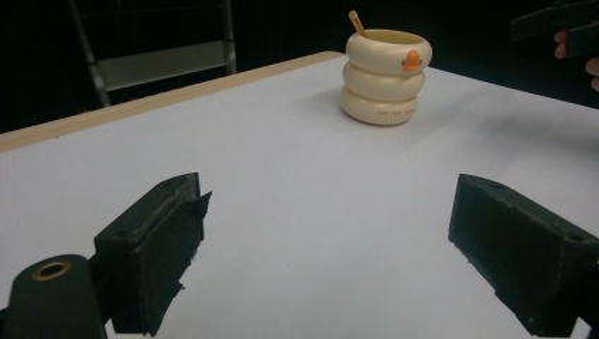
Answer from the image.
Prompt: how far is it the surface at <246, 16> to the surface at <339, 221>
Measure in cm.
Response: 184.3 centimeters

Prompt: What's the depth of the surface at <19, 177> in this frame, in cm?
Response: 27.7 centimeters

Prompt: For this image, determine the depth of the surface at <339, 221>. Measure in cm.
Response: 25.5 centimeters

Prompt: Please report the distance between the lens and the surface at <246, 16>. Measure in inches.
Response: 70.8 inches

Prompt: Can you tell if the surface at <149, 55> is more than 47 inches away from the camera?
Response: yes

